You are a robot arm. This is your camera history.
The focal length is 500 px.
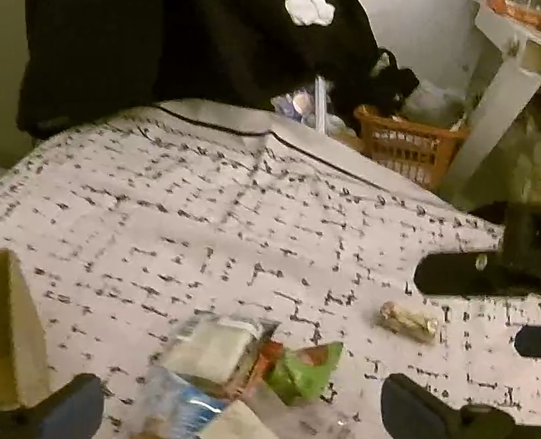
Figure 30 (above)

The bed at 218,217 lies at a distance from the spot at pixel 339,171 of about 18.3 cm.
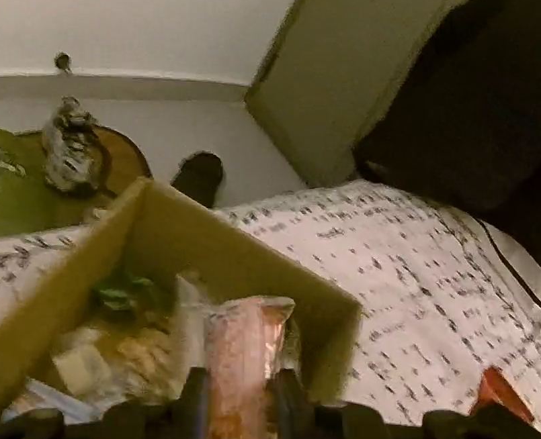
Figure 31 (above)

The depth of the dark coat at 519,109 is 50.4 cm.
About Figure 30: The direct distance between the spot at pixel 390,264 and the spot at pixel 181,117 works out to 31.8 cm.
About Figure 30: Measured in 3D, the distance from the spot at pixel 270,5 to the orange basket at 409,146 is 25.1 cm.
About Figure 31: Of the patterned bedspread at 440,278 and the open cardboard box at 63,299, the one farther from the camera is the patterned bedspread.
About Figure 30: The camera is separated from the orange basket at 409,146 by 59.8 cm.
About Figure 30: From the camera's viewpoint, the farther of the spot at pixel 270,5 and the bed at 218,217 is the spot at pixel 270,5.
